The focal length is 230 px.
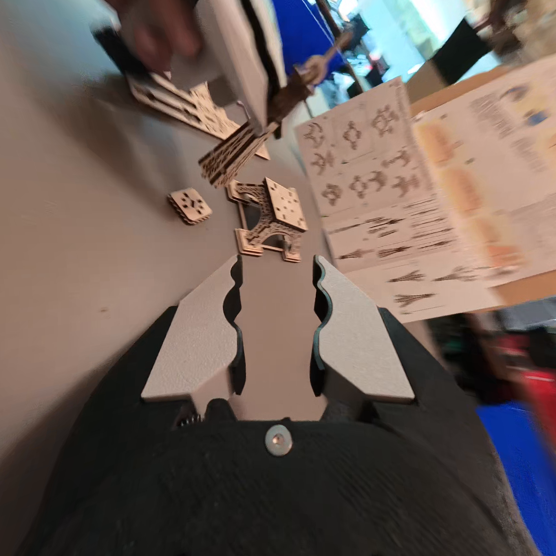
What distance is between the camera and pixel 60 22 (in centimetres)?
17.6

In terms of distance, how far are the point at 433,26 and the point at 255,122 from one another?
283.12 inches

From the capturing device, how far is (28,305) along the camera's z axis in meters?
0.107

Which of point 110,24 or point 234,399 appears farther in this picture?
point 110,24

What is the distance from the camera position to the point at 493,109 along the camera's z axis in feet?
1.133

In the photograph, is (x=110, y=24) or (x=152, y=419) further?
(x=110, y=24)

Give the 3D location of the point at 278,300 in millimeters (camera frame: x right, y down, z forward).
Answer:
(0, 22, 226)

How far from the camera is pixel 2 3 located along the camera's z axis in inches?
5.94

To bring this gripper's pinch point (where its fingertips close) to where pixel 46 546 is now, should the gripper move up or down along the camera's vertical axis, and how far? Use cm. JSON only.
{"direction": "down", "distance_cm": 6.0}

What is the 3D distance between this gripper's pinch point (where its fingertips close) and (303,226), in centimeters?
10.0

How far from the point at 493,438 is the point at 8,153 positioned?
1.787 feet

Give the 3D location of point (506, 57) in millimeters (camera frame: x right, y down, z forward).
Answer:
(4732, -4576, 4840)

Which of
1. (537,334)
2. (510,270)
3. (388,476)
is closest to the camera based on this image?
(388,476)

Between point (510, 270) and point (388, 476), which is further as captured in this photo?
point (510, 270)

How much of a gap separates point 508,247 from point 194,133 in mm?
411

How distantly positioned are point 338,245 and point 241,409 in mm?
250

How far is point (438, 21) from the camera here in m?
4.510

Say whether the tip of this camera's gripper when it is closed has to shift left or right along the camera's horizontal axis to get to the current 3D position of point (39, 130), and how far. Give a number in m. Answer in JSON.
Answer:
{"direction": "left", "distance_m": 0.141}

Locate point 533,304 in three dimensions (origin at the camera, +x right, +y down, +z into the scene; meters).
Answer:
(2.061, 0.216, 1.882)

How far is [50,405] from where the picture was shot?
0.100 metres

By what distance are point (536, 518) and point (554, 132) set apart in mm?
450

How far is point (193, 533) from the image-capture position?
0.038 m

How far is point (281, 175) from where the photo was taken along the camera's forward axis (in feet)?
1.083

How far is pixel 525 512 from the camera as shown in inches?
8.22

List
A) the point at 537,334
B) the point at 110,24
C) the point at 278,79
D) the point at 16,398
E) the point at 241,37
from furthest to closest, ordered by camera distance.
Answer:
1. the point at 537,334
2. the point at 110,24
3. the point at 278,79
4. the point at 241,37
5. the point at 16,398

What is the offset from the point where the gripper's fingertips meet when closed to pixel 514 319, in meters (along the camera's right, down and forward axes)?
(1.911, 0.348, 1.731)

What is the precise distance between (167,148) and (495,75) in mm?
492
